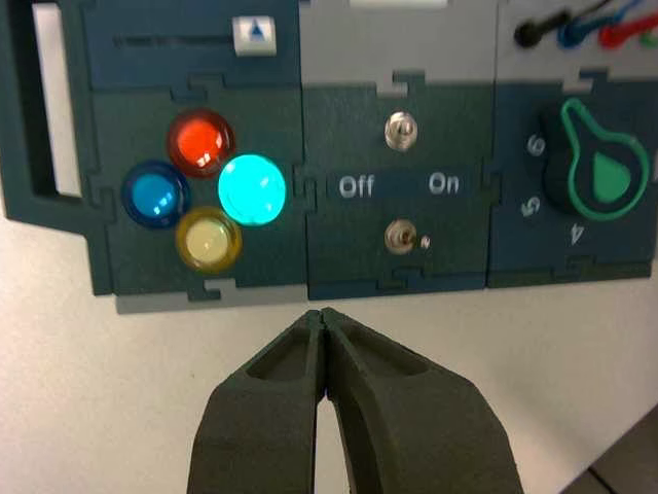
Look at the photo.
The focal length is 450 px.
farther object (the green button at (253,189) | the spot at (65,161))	the spot at (65,161)
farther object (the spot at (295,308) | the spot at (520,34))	the spot at (295,308)
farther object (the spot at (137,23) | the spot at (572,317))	the spot at (572,317)
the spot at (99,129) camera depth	20.2 cm
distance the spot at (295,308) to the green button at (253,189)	13.0 cm
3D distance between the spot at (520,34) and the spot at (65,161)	27.6 cm
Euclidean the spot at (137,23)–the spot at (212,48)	3.5 cm
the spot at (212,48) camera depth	20.5 cm
